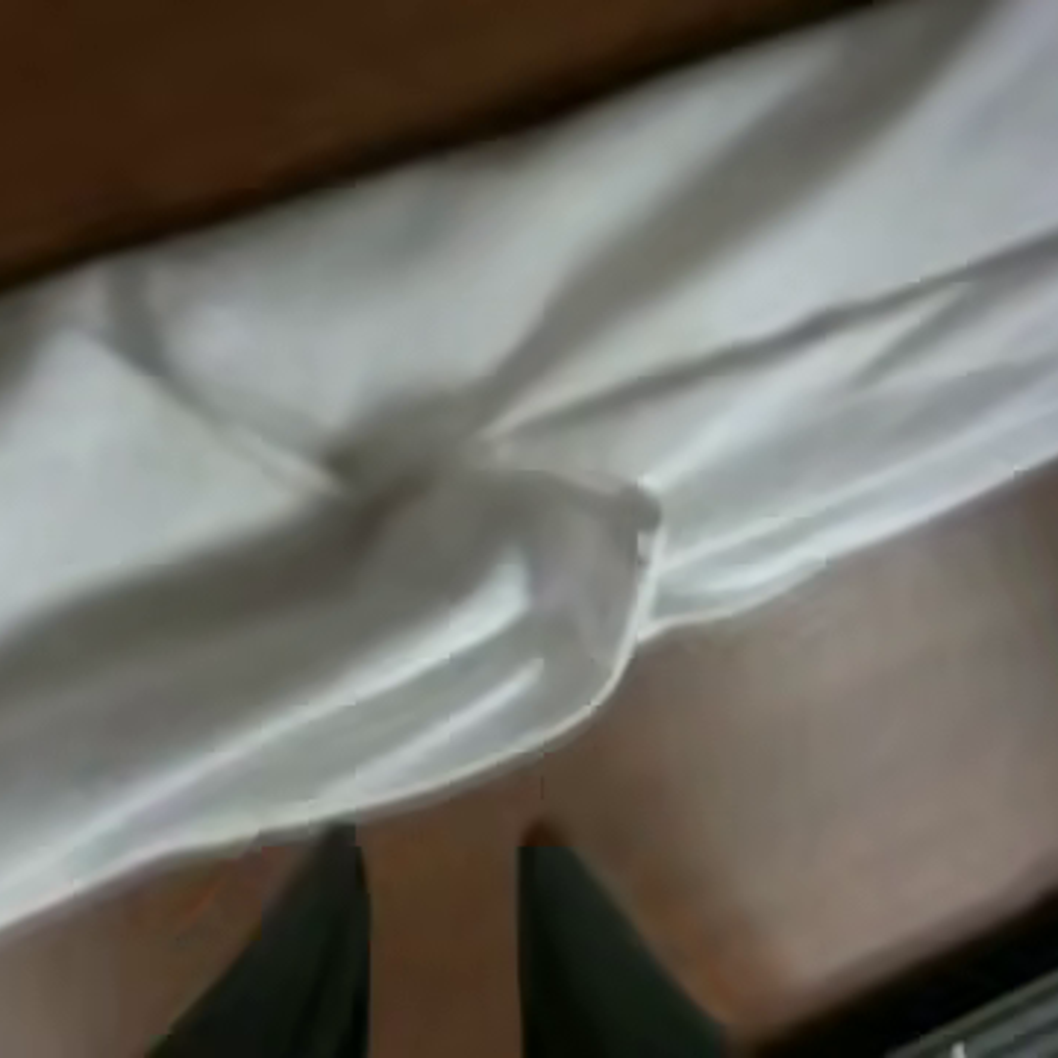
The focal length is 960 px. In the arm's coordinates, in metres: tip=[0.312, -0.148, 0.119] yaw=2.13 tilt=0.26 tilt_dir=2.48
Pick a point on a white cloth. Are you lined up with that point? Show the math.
White cloth: at (54, 598)
Going straight down, the gripper lands at: (310, 473)
Offset right in the picture ≈ -0.057 m
Offset up in the picture ≈ -0.026 m
Picture right, in the arm's axes = (cos(yaw), sin(yaw)) = (cos(2.13), sin(2.13)) = (-0.531, 0.848)
Picture up, in the arm's axes = (-sin(yaw), cos(yaw)) = (-0.848, -0.531)
Move = offset right × picture right + offset up × picture up = -0.057 × (-0.531, 0.848) + (-0.026) × (-0.848, -0.531) = (0.052, -0.035) m
Target = tip + move = (0.312, -0.148) + (0.052, -0.035) = (0.364, -0.183) m
Length of the move = √(0.052² + (-0.035)²) = 0.063 m
Lined up (within 0.02 m)? 0.063 ≥ 0.02, so no
